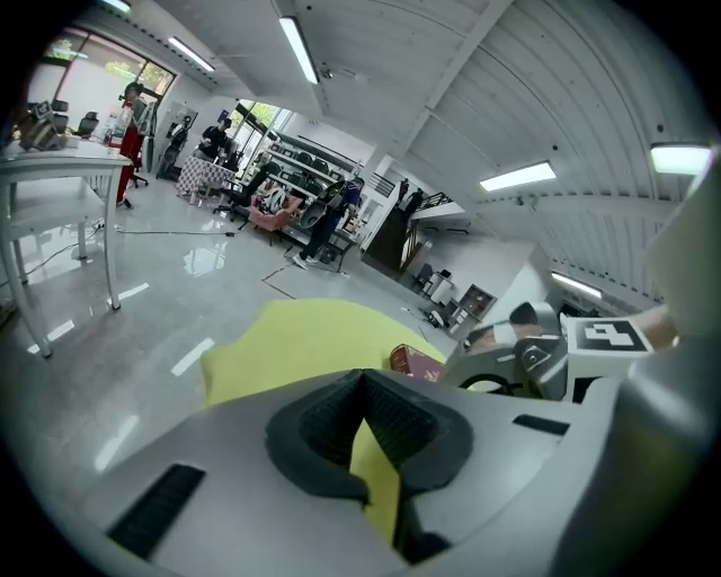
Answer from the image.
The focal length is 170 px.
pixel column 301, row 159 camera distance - 8.5 feet
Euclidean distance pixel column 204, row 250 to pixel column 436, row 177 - 13.6 feet
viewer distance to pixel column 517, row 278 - 9.2 feet
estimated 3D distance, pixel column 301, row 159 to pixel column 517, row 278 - 16.1 feet
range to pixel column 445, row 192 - 10.4 feet
